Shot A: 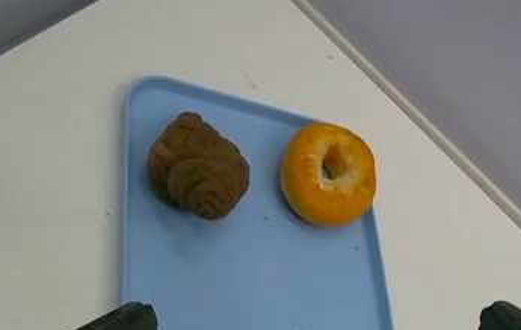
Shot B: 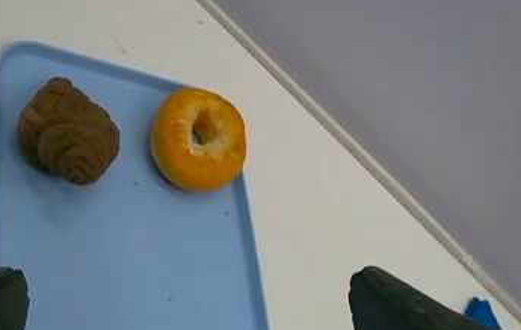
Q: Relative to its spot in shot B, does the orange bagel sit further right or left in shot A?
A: Right
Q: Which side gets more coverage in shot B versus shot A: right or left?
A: Right
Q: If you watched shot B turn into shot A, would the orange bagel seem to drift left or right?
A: Right
